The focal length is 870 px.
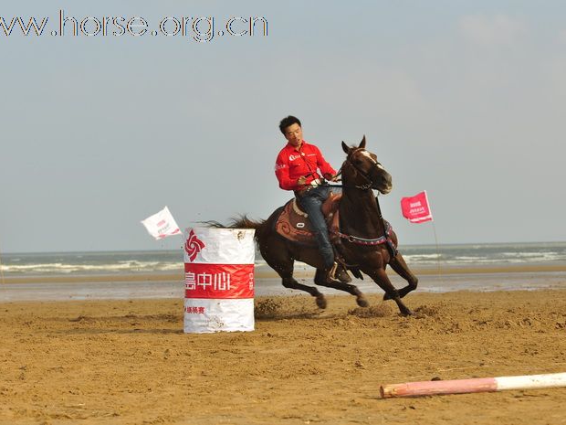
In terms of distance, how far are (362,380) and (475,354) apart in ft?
5.31

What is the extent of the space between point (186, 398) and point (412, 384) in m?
1.71

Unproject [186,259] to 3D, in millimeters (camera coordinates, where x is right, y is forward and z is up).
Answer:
(-1174, 10612, -567)

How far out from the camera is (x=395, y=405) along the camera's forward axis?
5.76 m

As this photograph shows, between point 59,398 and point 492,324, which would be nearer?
point 59,398

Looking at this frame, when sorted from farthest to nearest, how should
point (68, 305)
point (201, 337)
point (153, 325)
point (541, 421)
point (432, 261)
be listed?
point (432, 261), point (68, 305), point (153, 325), point (201, 337), point (541, 421)

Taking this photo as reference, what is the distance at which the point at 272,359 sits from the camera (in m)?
8.18

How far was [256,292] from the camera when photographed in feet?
76.4

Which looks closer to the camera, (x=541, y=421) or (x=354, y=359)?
(x=541, y=421)

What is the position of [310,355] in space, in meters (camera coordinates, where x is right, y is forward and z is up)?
(0.27, 8.32, -1.36)

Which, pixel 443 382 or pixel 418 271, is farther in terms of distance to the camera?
pixel 418 271

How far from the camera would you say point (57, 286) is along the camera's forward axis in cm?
3057

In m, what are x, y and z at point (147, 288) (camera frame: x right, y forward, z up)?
(-4.19, 26.92, -2.34)

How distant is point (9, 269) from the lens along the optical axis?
5792cm

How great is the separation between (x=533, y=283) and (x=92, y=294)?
1213cm

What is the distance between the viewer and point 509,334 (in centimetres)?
925

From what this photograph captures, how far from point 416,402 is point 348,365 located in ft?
6.19

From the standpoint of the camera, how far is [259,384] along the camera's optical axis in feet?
22.7

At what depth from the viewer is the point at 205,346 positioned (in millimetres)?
9296

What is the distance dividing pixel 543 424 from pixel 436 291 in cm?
1631

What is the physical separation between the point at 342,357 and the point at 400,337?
1.49 metres

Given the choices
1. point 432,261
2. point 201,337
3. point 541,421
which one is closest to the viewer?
point 541,421

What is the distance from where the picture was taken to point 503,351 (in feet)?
26.4
